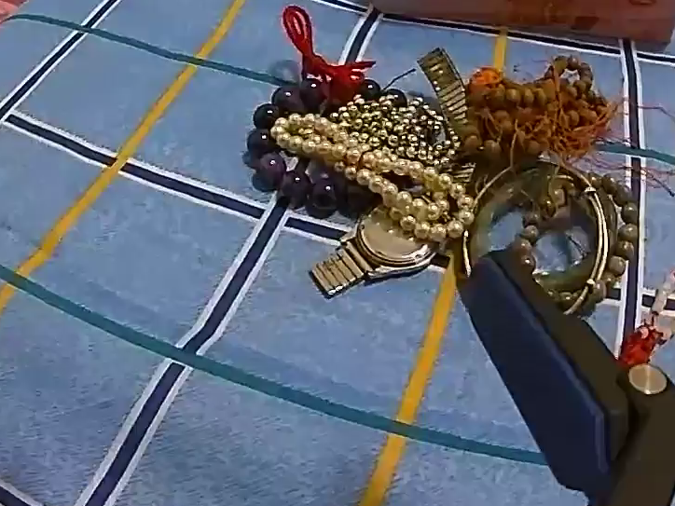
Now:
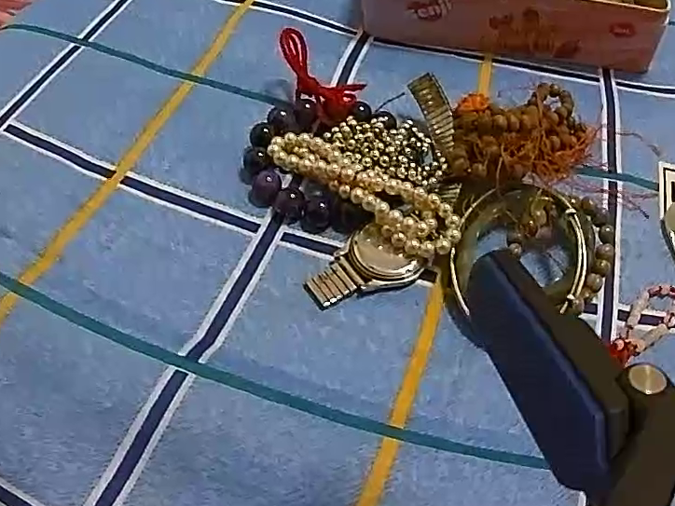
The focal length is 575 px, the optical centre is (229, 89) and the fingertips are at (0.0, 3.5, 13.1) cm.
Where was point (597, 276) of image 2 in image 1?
[620, 259]
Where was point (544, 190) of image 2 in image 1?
[562, 168]
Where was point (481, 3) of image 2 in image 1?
out of view
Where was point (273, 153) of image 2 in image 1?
[276, 134]
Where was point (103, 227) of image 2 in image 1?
[102, 217]
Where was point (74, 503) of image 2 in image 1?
[67, 501]
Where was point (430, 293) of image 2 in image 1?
[442, 278]
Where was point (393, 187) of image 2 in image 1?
[402, 168]
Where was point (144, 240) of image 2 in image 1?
[144, 229]
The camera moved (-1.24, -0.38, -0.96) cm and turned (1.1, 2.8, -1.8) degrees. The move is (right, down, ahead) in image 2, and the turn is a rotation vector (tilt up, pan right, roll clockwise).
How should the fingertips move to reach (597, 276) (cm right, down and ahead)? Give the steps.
In image 1: (620, 259)
Lens distortion: significant, but it mostly cancels in the depth
Corrected for the turn = (620, 259) rotated by (-1.1, -2.8, 1.8) degrees = (577, 277)
Shift in x = 577 - 597 = -20 px
Pixels from centre = 577 - 229 = 348 px
Depth = (focal length * move right - pixels from centre * move ahead) / shift = (575 * (-1.24) - 348 * (-0.96)) / (-20) = (-713 - (-334.08)) / (-20) = -378.92 / (-20) = 18.9 cm
Right of the camera ~ 14.9 cm
Down from the camera ~ 7.6 cm
Offset = (right, down, depth) - fingertips = (14.9, 7.6, 18.9) - (0.0, 3.5, 13.1) = (14.9, 4.1, 5.8) cm
Between the fingers? no
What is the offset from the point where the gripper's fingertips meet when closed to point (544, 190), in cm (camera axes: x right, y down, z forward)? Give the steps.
In image 1: (562, 168)
Lens distortion: significant, but it mostly cancels in the depth
Corrected for the turn = (562, 168) rotated by (-1.1, -2.8, 1.8) degrees = (524, 187)
Shift in x = 524 - 544 = -20 px
Pixels from centre = 524 - 229 = 295 px
Depth = (focal length * move right - pixels from centre * move ahead) / shift = (575 * (-1.24) - 295 * (-0.96)) / (-20) = (-713 - (-283.2)) / (-20) = -429.8 / (-20) = 21.5 cm
Right of the camera ~ 13.3 cm
Down from the camera ~ 4.3 cm
Offset = (right, down, depth) - fingertips = (13.3, 4.3, 21.5) - (0.0, 3.5, 13.1) = (13.3, 0.8, 8.4) cm
Between the fingers? no
